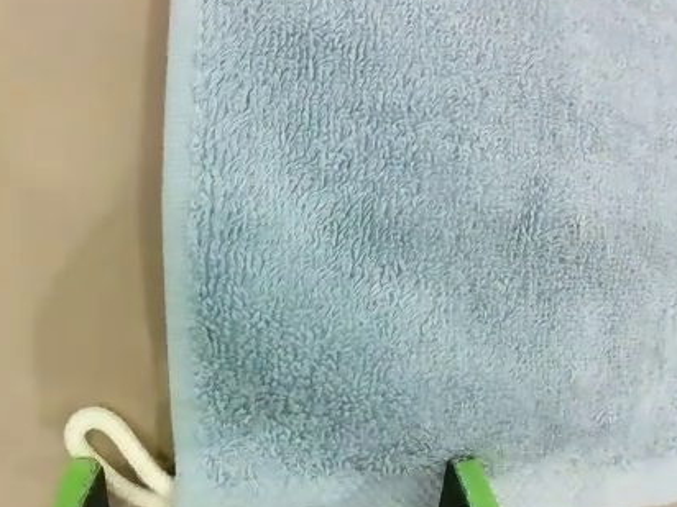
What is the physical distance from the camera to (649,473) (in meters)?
0.151

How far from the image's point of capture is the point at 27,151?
115 mm

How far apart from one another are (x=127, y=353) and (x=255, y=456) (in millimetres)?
39

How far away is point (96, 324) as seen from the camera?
0.124 m

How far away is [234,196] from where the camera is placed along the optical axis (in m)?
0.122

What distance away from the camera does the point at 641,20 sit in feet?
0.417

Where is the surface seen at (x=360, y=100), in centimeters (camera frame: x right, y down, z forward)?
(0.5, -3.2, 12.3)

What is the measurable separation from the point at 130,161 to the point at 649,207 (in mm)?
123

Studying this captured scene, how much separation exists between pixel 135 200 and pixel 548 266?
9.4cm

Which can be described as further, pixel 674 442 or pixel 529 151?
pixel 674 442

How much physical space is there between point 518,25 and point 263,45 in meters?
0.057

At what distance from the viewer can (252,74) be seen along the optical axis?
0.119m

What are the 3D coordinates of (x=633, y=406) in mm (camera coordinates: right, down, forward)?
(82, 40, 146)

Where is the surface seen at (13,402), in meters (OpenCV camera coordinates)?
(-0.077, 0.035, 0.124)

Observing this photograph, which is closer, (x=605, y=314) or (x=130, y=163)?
(x=130, y=163)

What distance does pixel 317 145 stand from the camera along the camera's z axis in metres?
0.124

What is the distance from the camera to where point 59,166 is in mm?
117

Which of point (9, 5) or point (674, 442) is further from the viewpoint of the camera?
point (674, 442)

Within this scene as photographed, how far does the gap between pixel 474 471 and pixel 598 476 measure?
2.10 inches

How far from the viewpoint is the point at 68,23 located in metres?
0.112

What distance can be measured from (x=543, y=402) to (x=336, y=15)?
0.104 meters
